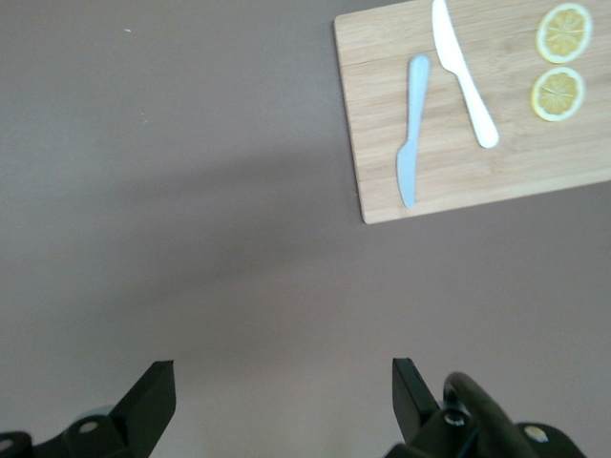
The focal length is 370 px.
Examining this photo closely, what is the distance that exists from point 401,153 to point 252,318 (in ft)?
0.960

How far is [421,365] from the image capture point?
53.2 centimetres

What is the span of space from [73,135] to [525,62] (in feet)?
1.758

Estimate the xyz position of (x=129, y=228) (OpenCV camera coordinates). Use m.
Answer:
(-0.230, -0.003, 0.473)

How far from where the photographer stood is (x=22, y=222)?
1.542 feet

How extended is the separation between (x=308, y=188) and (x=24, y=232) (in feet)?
1.223

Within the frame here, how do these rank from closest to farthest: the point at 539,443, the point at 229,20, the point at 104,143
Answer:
the point at 539,443 → the point at 229,20 → the point at 104,143

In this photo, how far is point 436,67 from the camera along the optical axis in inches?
16.36

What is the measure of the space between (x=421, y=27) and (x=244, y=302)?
1.307ft

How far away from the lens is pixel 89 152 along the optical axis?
447 millimetres

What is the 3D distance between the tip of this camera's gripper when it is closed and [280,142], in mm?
328

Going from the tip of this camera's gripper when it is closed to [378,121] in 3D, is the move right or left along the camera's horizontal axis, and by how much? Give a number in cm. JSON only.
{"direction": "right", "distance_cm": 9.4}

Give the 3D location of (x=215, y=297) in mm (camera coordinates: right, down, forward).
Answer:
(-125, 90, 500)

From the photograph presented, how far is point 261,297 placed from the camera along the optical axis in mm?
501

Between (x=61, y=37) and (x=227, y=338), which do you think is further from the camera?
(x=227, y=338)

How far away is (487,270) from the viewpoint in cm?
49.2

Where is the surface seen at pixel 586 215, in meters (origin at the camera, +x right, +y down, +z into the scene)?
(0.360, -0.020, 0.472)

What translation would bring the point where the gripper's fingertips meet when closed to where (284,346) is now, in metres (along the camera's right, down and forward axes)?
(-0.021, 0.105, 0.358)

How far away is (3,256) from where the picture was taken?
1.583ft

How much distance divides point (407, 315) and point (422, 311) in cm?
2.2

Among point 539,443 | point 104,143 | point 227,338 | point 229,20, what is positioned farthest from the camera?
point 227,338

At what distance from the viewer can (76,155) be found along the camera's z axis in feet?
1.469

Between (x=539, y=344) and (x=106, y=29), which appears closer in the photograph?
(x=106, y=29)

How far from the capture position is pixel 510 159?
1.459 ft

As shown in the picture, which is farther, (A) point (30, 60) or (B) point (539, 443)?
(A) point (30, 60)

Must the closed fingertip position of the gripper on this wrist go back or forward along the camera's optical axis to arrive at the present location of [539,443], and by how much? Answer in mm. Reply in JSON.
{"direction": "back", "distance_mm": 73}

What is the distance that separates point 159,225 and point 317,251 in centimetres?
20.5
